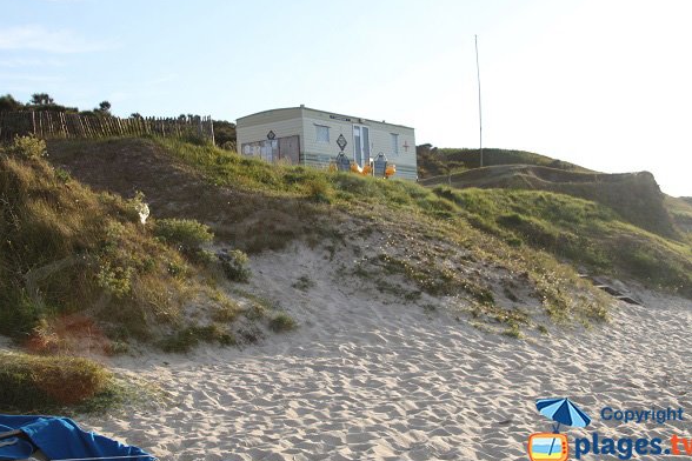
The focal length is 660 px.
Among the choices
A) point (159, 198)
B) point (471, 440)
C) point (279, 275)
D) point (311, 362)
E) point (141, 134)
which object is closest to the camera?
point (471, 440)

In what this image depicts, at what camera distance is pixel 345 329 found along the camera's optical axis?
9.39m

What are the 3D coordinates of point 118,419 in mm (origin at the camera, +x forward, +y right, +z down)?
(5721, -1963, 1628)

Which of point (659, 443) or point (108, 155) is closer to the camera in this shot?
point (659, 443)

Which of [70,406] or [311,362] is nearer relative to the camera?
[70,406]

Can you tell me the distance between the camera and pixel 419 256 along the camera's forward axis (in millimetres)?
12449

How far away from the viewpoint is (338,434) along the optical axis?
5.71 metres

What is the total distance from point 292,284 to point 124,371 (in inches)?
163

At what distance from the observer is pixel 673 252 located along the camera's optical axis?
19.6 m

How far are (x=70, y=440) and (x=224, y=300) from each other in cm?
492

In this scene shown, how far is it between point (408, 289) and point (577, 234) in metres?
10.2

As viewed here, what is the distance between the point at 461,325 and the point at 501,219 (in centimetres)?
926

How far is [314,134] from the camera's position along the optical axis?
22940 mm

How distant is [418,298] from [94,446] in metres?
7.28

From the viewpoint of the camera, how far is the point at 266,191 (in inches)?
555

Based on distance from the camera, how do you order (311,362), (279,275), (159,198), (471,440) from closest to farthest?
(471,440) < (311,362) < (279,275) < (159,198)

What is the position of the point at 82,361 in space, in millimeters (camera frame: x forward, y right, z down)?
(6200, -2457, 1226)

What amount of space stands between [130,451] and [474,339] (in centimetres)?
626

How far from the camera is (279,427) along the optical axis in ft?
19.2

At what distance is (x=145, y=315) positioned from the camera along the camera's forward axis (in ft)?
26.5

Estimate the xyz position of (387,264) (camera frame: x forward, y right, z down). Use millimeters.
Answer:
(11822, 743, 596)

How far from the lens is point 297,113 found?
890 inches

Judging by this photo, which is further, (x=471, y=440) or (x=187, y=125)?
(x=187, y=125)
